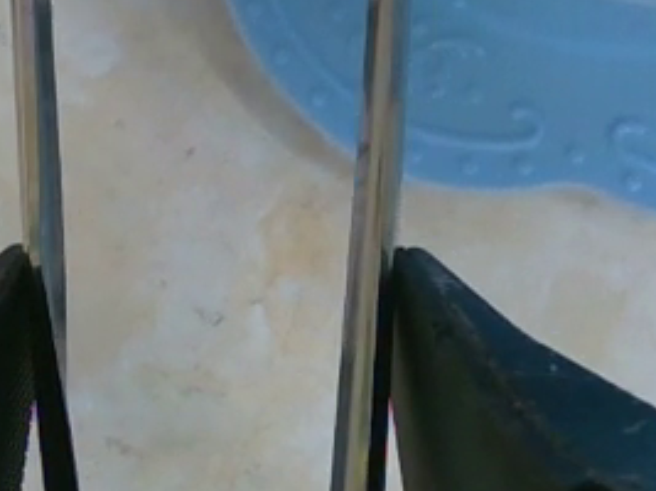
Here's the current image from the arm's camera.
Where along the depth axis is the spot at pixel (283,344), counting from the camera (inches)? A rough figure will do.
~10 inches.
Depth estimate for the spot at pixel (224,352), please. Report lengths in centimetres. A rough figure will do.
~26 centimetres.
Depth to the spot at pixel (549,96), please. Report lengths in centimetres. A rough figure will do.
~25 centimetres.
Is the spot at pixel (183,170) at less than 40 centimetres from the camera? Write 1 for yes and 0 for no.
1
